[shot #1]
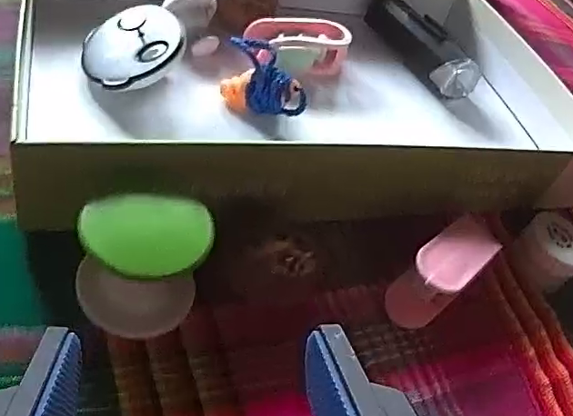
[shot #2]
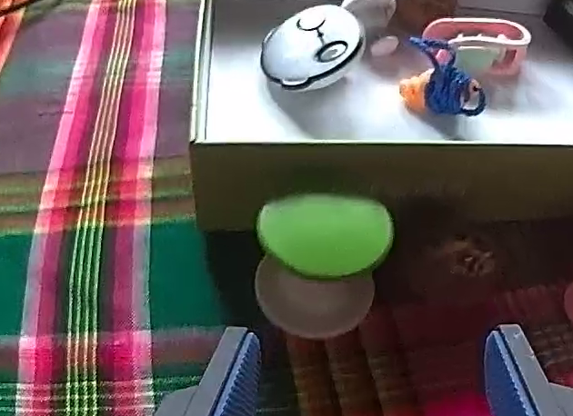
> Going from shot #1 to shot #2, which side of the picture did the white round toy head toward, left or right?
right
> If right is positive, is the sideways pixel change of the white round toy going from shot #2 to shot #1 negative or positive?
negative
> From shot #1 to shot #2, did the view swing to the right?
no
